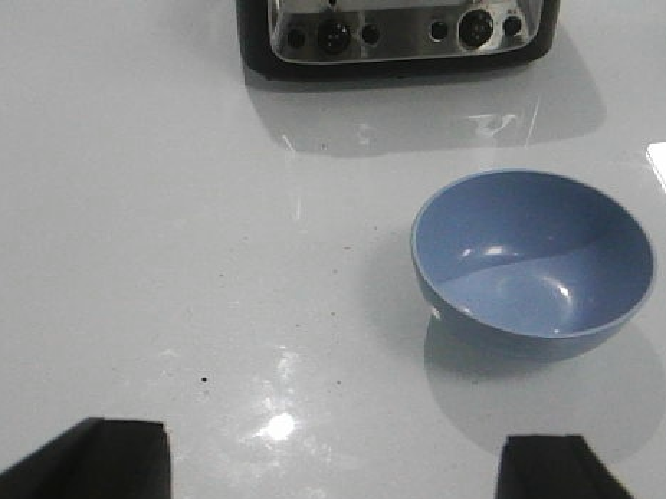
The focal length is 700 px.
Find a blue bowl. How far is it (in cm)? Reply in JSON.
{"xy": [535, 266], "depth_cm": 45.2}
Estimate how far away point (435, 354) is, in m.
0.418
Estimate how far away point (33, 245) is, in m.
0.485
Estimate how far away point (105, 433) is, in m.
0.106
